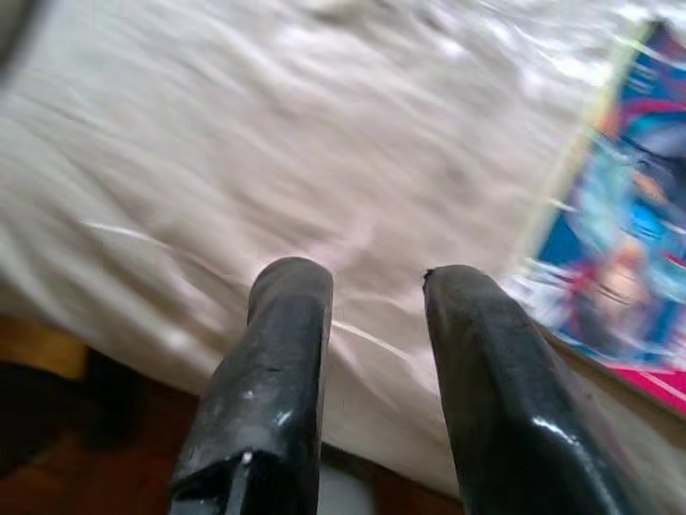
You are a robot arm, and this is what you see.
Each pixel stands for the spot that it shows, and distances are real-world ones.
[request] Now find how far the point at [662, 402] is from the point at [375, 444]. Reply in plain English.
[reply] It comes to 16.6cm.
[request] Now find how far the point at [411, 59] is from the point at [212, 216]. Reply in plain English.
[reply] It comes to 15.1cm.
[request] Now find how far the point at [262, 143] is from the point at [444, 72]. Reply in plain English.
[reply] It comes to 12.0cm.
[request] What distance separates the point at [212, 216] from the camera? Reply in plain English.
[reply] 23.3cm.
